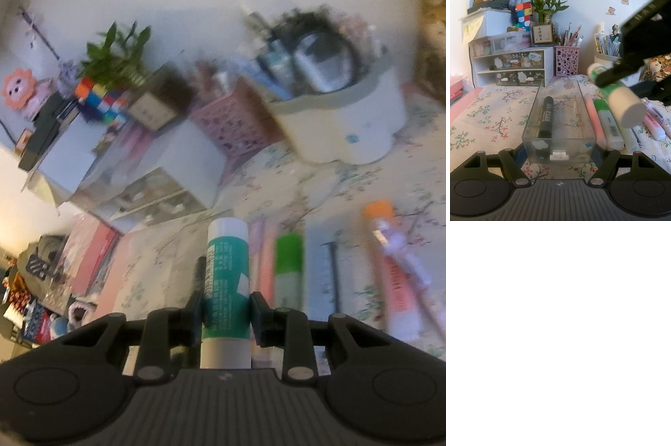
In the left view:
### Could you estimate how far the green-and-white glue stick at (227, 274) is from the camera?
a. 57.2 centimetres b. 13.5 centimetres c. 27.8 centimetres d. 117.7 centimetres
b. 13.5 centimetres

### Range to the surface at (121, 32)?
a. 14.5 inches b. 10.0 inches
b. 10.0 inches

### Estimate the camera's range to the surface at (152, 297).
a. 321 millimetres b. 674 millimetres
a. 321 millimetres

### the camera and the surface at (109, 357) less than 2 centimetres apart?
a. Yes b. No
b. No

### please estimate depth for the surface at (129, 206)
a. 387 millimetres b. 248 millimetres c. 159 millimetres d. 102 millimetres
a. 387 millimetres

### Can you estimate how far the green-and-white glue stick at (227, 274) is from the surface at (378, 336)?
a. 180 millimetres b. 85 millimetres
b. 85 millimetres

